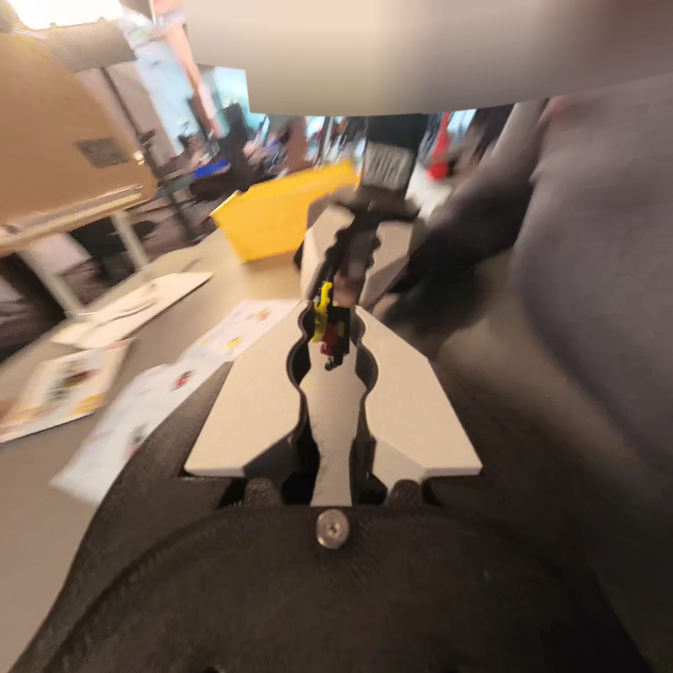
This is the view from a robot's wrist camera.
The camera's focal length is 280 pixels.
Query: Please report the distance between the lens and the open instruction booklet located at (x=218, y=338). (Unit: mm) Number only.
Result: 350
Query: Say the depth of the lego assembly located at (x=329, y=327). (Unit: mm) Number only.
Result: 141
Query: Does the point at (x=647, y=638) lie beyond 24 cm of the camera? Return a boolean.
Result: False
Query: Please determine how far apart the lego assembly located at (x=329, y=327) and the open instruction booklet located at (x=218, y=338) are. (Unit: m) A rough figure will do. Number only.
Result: 0.25
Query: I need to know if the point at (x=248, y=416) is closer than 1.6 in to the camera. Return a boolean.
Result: False
